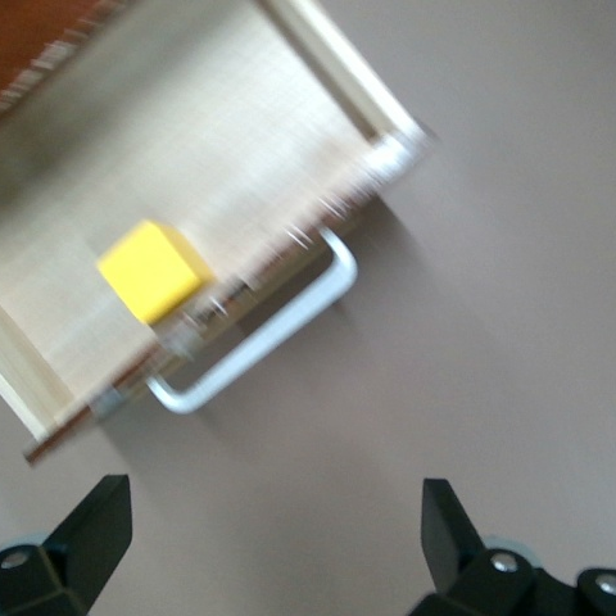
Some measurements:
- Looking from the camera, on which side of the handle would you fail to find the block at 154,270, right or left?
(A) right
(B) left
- A
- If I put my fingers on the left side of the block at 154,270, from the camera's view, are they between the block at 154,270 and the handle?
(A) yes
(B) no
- B
